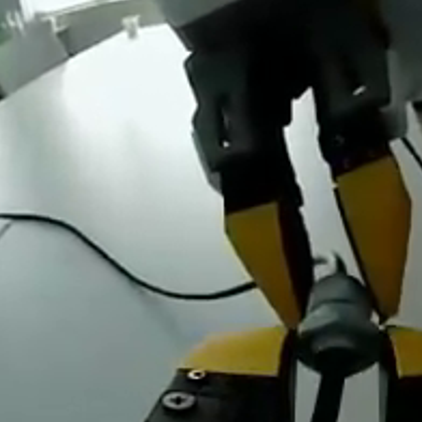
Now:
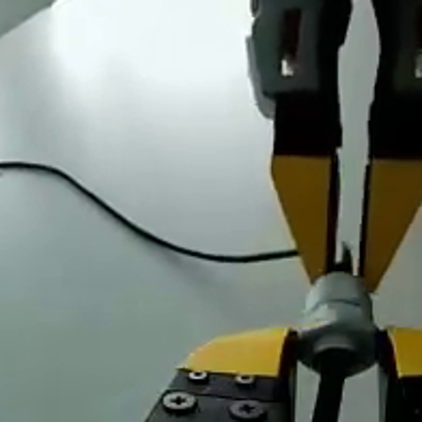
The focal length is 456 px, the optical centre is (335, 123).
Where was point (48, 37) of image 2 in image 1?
[60, 94]
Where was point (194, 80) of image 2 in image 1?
hidden
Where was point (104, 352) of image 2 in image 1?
[104, 395]
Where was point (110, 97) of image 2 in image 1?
[120, 155]
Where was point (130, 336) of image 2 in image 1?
[129, 382]
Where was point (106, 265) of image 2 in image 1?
[109, 315]
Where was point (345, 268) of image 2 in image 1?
moved
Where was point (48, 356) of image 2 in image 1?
[49, 397]
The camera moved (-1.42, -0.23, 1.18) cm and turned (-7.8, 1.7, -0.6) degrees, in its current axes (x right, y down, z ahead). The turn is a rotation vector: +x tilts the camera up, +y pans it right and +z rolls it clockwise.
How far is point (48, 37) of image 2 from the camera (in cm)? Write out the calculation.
Match in image 1: (60, 94)
Lens distortion: too large to triangulate
Estimated depth ≈ 103.2 cm
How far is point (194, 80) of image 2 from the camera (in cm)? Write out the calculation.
Match in image 1: hidden, so can't triangulate
Estimated depth ≈ 67.3 cm
